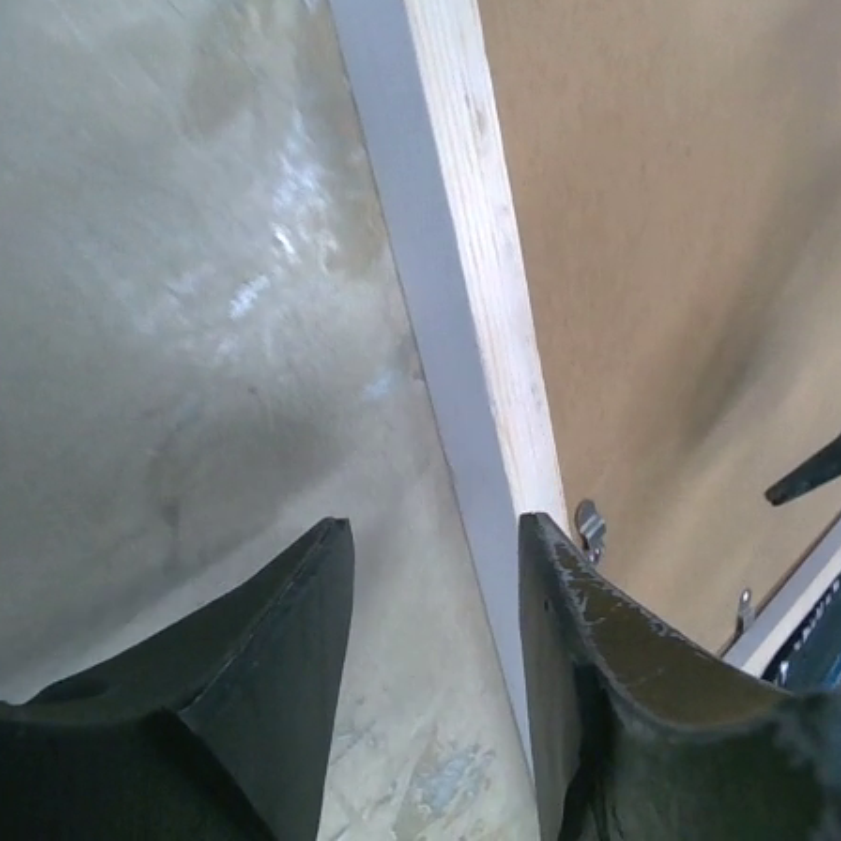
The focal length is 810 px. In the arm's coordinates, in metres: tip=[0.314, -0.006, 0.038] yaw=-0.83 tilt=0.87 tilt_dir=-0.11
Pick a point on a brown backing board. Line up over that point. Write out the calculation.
Brown backing board: at (779, 100)
Spot straight below the gripper: (349, 486)
Error right in the picture ≈ 0.153 m
Error up in the picture ≈ 0.082 m
Picture right, in the arm's axes = (cos(yaw), sin(yaw)) = (cos(-0.83), sin(-0.83)) = (0.675, -0.738)
Picture up, in the arm's axes = (-sin(yaw), cos(yaw)) = (0.738, 0.675)
Move = error right · picture right + error up · picture up = 0.153 · (0.675, -0.738) + 0.082 · (0.738, 0.675) = (0.164, -0.058) m
Goal = tip + move = (0.314, -0.006) + (0.164, -0.058) = (0.478, -0.064) m
Length of the move = √(0.164² + (-0.058)²) = 0.174 m
Lined up already (within 0.02 m)? 0.174 ≥ 0.02, so no
